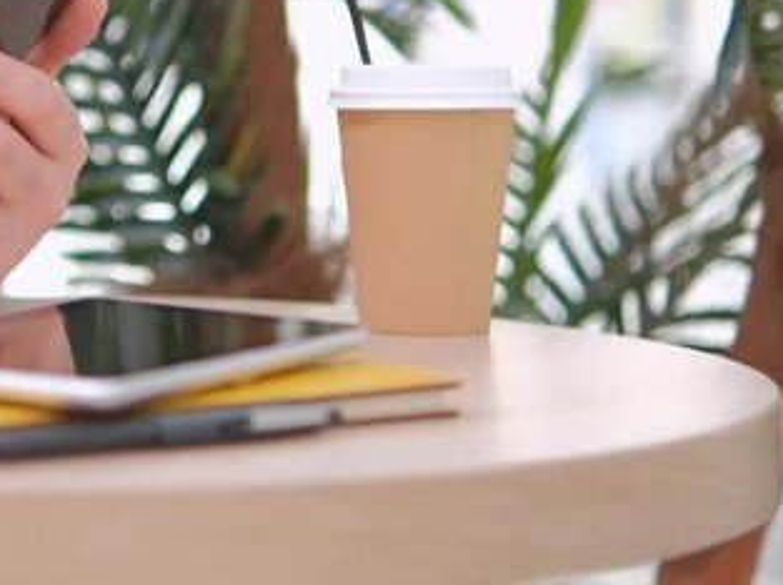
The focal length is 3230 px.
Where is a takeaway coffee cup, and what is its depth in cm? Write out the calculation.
Location: (426, 193)
Edge pixels: (424, 66), (424, 333)
Span in the image = 333 − 66 = 267 px
Actual span ≈ 11.6 cm
Depth = focal length × actual span ÷ span in the image = 3230 × 11.6 ÷ 267 = 140.3 cm
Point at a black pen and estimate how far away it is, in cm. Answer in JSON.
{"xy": [156, 431], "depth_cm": 109.4}
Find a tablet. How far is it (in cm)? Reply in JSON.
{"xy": [88, 353], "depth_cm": 114.9}
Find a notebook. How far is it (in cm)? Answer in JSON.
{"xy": [73, 433], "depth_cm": 107.9}
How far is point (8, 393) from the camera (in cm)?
108.9
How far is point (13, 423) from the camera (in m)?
1.076
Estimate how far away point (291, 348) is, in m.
1.159
